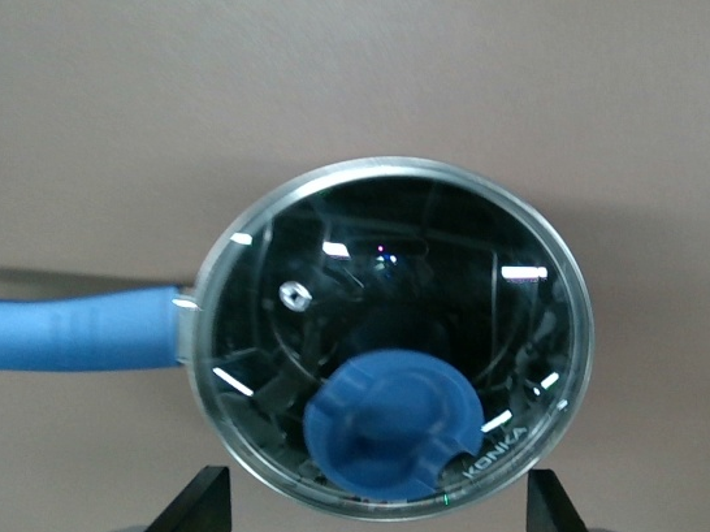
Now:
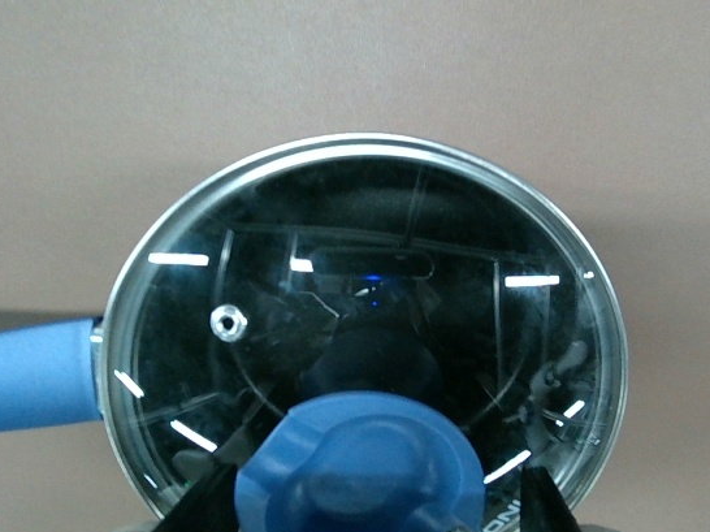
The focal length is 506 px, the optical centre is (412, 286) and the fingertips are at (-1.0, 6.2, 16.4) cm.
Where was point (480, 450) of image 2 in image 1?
[482, 399]
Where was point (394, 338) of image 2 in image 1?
[416, 313]
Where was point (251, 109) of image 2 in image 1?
[299, 117]
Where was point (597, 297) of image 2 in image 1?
[574, 292]
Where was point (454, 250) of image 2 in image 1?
[461, 241]
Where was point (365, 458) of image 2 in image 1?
[398, 398]
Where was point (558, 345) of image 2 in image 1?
[540, 324]
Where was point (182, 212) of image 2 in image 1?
[261, 209]
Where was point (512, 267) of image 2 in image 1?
[509, 259]
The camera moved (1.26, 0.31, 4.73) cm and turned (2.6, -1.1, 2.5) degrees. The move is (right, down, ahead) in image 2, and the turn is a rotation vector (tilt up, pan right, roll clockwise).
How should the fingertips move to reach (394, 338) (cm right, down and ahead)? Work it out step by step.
Same point in image 1: (416, 313)
Lens distortion: small
Without the rotation = (416, 313) rotated by (-2.6, 1.1, -2.5) degrees = (427, 336)
Parallax in x = 427 - 394 = 33 px
Pixels from centre = 427 - 412 = 15 px
Depth = (focal length * move right - pixels from centre * move ahead) / parallax = (506 * 1.26 - 15 * 4.73) / 33 = (637.56 - 70.95) / 33 = 566.61 / 33 = 17.2 cm
Right of the camera = (x - centre x) * depth / focal length = (394 - 412) * 17.2 / 506 = -0.6 cm
Down from the camera = (y - centre y) * depth / focal length = (338 - 286) * 17.2 / 506 = 1.8 cm
Offset = (right, down, depth) - fingertips = (-0.6, 1.8, 17.2) - (-1.0, 6.2, 16.4) = (0.4, -4.4, 0.8) cm
Between the fingers? no
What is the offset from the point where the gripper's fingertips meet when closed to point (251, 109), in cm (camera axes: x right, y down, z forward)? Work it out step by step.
Same point in image 1: (299, 117)
Lens distortion: small
Without the rotation = (299, 117) rotated by (-2.6, 1.1, -2.5) degrees = (304, 148)
Parallax in x = 304 - 251 = 53 px
Pixels from centre = 304 - 412 = -108 px
Depth = (focal length * move right - pixels from centre * move ahead) / parallax = (506 * 1.26 - (-108) * 4.73) / 53 = (637.56 - (-510.84)) / 53 = 1148.4 / 53 = 21.7 cm
Right of the camera = (x - centre x) * depth / focal length = (251 - 412) * 21.7 / 506 = -6.9 cm
Down from the camera = (y - centre y) * depth / focal length = (109 - 286) * 21.7 / 506 = -7.6 cm
Offset = (right, down, depth) - fingertips = (-6.9, -7.6, 21.7) - (-1.0, 6.2, 16.4) = (-5.9, -13.8, 5.3) cm
Between the fingers? no
